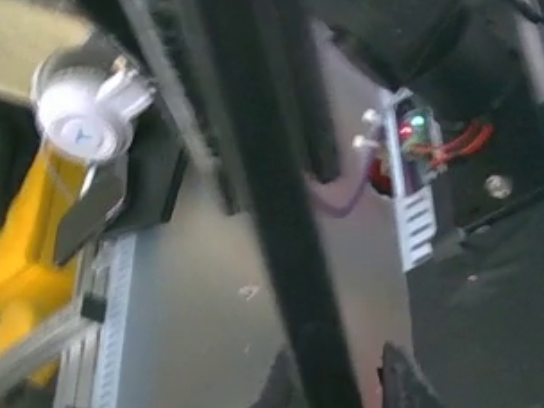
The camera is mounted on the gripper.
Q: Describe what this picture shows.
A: A blurry view of a workspace with a grey flat surface crossed by a dark bar, a round white device and a yellow object on the left, and small red and green lights near orange-red wires on the right.
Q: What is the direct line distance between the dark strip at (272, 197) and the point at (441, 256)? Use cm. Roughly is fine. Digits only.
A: 35
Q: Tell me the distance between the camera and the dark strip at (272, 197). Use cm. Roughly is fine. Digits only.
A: 9
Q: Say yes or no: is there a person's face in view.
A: No, there isn't.
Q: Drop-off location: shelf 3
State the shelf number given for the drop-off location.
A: The drop-off location is shelf 3.
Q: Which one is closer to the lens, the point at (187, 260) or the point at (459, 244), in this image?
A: point at (459, 244)
